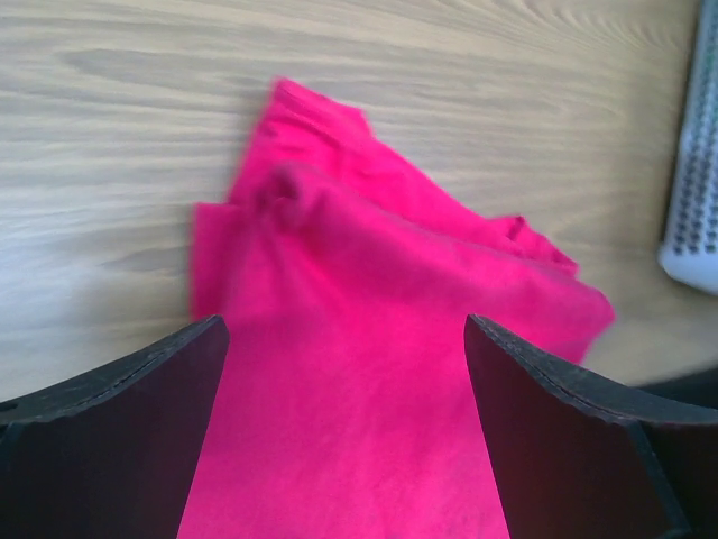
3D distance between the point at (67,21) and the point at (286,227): 132 mm
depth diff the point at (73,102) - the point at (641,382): -192 mm
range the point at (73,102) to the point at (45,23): 34 mm
